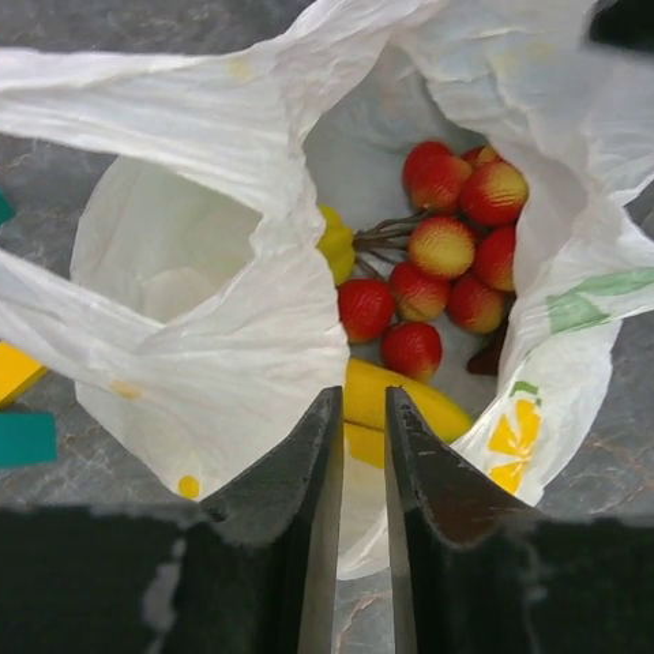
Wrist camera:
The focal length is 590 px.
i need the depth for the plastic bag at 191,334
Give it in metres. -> 0.19 m
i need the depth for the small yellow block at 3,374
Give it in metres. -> 0.30 m
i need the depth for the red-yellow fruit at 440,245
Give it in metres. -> 0.32 m
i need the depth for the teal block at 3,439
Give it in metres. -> 0.29 m
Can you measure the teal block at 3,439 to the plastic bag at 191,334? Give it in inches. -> 7 in
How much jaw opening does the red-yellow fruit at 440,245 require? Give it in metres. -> 0.04 m
